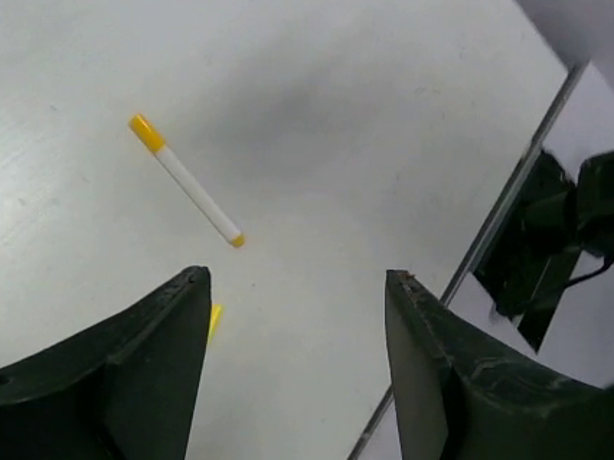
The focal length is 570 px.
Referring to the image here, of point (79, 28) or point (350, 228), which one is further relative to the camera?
point (350, 228)

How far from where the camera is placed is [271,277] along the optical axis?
1.489 ft

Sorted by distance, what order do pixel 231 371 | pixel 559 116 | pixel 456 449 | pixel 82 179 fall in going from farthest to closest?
pixel 559 116 > pixel 231 371 > pixel 82 179 > pixel 456 449

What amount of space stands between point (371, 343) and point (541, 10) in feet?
1.701

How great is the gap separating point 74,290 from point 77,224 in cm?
4.5

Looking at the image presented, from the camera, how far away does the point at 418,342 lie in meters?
0.095

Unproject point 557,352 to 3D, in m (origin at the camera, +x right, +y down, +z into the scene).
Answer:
(0.270, 0.132, 0.605)

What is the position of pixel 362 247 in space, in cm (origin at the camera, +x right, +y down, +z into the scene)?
(5.0, 1.5, 50.4)

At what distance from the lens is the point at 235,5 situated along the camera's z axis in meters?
0.488

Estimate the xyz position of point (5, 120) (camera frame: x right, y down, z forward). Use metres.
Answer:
(-0.202, -0.074, 0.378)

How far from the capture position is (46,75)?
39.8cm

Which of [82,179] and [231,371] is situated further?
[231,371]

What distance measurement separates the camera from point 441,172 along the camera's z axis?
1.884 ft

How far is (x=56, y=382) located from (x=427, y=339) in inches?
2.23

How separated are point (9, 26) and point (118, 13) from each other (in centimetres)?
7.9

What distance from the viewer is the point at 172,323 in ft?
0.364

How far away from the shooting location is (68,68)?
1.332ft

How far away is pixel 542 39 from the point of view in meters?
0.715

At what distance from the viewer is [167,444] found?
0.109m

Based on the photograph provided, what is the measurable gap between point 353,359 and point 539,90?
43.3cm

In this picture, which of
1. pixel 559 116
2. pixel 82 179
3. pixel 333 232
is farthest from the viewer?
pixel 559 116

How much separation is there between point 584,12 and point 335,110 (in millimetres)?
408

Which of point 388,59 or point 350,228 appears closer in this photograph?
point 350,228
